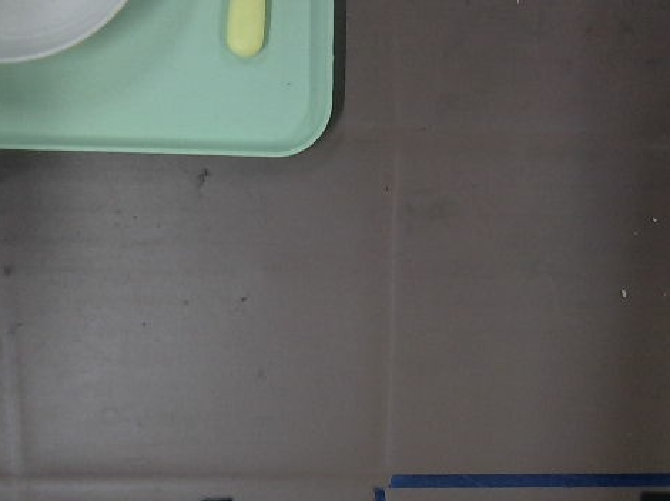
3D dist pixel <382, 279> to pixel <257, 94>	0.141 m.
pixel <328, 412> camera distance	0.445 m.
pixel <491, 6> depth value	0.404 m.
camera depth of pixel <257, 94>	0.415 m.
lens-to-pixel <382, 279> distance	0.431 m.
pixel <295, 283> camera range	0.433 m.
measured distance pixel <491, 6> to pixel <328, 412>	0.282 m.
